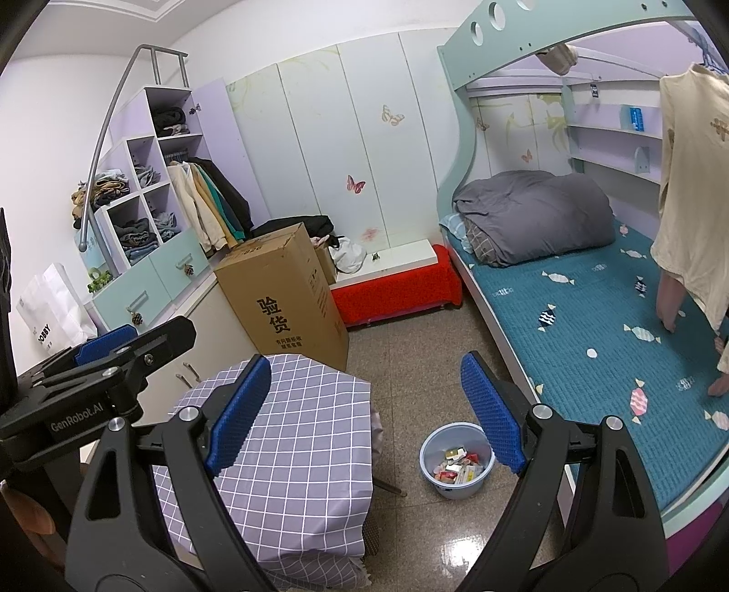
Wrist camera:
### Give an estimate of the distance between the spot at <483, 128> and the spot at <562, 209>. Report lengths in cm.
79.9 cm

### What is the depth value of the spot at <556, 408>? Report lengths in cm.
58.1 cm

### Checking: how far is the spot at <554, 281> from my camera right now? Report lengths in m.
1.051 m

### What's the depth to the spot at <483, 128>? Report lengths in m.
1.526 m

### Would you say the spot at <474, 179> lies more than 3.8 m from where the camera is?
No

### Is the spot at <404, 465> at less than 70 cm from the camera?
No

